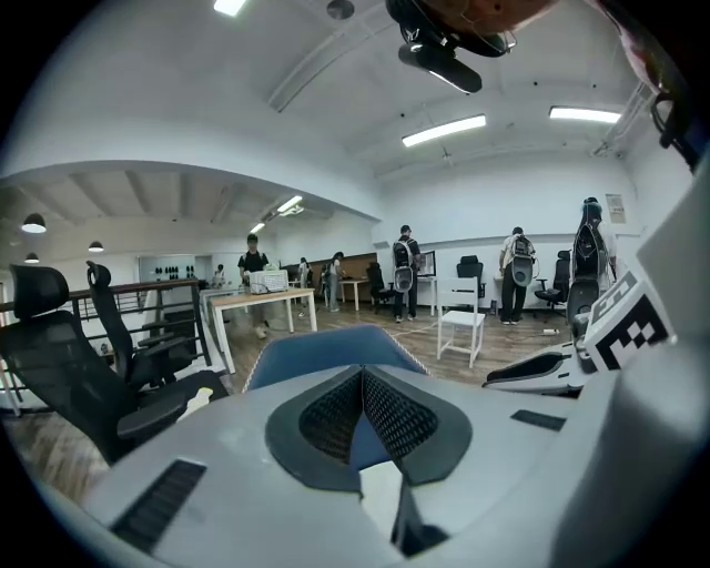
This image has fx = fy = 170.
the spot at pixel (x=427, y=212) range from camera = 3.09 m.
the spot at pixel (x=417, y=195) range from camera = 3.13 m.
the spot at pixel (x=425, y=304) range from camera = 3.44 m.
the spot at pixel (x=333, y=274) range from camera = 3.79 m.
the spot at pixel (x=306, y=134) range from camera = 1.92 m.
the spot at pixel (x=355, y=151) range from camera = 2.58 m.
